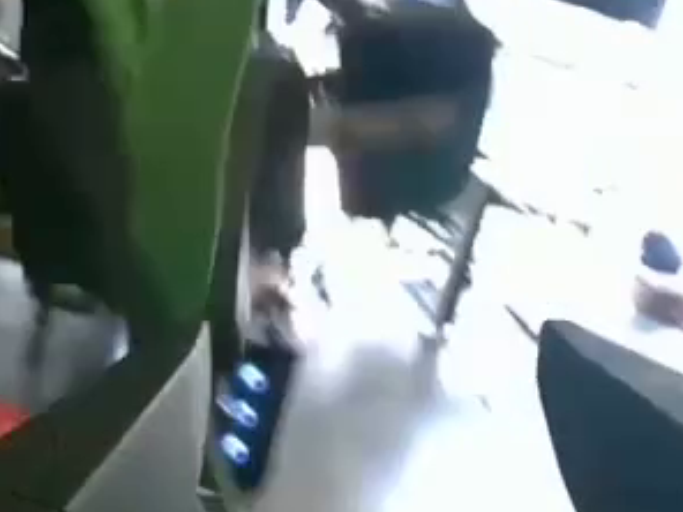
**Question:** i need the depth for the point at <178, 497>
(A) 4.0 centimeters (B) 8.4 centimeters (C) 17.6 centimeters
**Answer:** B

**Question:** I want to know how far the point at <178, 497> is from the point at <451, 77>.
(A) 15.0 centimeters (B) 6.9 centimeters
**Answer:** A

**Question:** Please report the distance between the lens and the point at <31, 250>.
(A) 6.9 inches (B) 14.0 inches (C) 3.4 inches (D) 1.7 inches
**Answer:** A

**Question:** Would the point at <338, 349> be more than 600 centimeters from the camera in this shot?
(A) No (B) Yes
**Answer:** A

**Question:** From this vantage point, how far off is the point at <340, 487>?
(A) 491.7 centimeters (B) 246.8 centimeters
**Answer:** B

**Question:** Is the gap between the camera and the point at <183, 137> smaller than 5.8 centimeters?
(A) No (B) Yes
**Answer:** A

